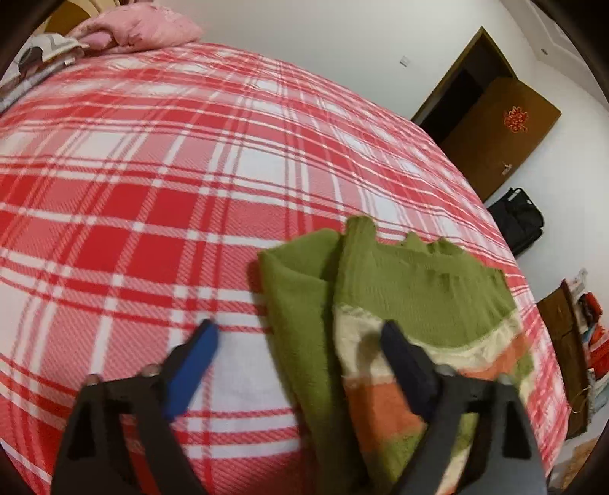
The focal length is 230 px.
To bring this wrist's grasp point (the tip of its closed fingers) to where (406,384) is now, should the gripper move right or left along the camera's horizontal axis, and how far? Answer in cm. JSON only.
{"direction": "right", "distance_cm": 4.5}

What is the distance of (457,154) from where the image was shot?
202.9 cm

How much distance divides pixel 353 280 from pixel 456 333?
0.139 m

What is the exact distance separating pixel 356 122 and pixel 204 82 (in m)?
0.331

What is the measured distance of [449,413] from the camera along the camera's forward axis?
48 millimetres

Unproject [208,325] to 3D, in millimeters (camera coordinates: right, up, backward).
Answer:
(-41, -31, -100)

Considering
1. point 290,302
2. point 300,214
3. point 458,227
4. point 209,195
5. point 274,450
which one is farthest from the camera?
point 458,227

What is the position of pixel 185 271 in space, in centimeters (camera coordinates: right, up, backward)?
(-6.4, -0.7, -12.2)

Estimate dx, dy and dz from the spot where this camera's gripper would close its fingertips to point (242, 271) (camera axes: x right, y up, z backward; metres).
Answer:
(-0.033, 0.028, -0.007)

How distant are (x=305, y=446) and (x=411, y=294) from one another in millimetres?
144

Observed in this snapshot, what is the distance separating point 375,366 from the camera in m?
0.105

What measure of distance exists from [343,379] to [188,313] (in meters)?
0.086

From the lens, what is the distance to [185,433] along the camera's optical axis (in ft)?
0.244

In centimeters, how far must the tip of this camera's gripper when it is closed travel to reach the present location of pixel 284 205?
9.5

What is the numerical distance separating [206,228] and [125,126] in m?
0.162

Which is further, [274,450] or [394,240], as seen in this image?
[394,240]

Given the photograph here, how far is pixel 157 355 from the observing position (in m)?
0.090

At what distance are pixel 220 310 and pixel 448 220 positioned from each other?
39.5cm

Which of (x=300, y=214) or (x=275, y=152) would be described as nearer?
(x=300, y=214)

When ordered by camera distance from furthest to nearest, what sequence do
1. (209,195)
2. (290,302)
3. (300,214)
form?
(300,214), (209,195), (290,302)

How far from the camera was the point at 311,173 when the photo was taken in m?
0.227

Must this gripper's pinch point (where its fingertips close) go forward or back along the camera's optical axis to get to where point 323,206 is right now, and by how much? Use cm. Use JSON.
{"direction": "forward", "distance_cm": 7.5}

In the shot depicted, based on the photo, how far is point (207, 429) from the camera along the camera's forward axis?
0.262ft

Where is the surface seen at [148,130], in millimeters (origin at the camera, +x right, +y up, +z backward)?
(-145, 127, -167)

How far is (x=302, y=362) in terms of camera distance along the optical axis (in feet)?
0.355

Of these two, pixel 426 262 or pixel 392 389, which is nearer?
pixel 392 389

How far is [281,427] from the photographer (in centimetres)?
9.4
